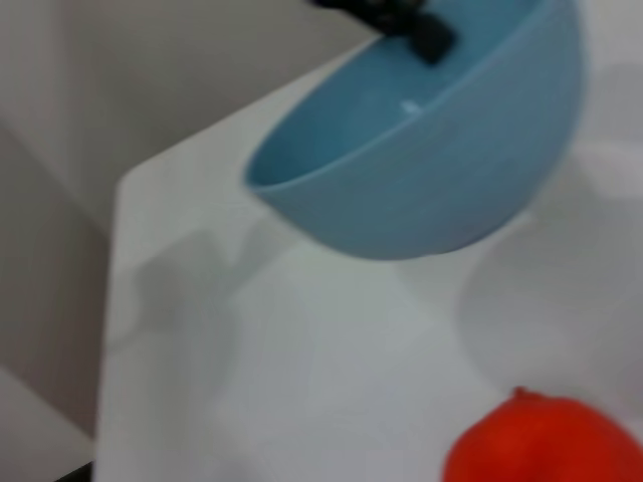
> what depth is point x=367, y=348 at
15.0 inches
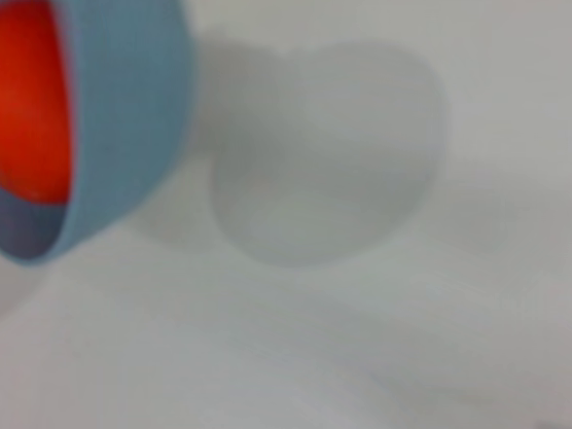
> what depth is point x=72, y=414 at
15.7 inches
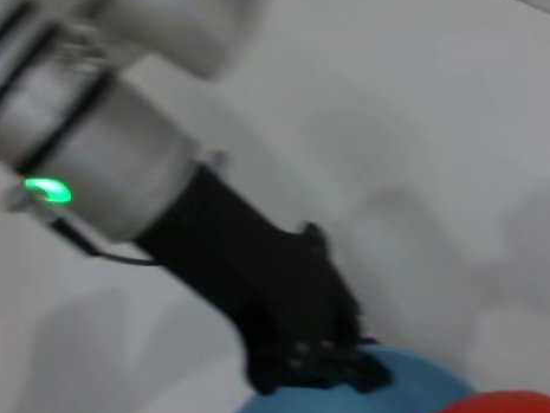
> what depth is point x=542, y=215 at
18.4 inches
